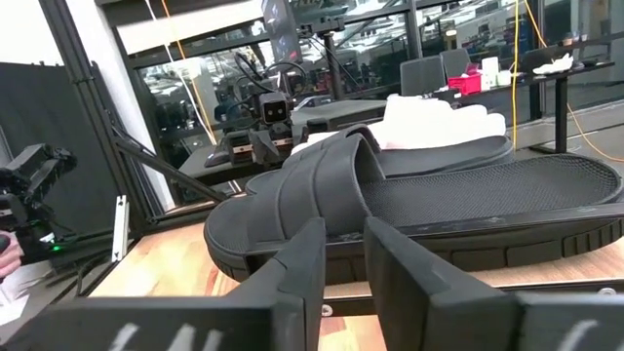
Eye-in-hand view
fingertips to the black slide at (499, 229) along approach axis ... 33mm
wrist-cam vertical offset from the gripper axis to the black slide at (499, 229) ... down: 20mm
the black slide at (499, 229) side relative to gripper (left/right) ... right
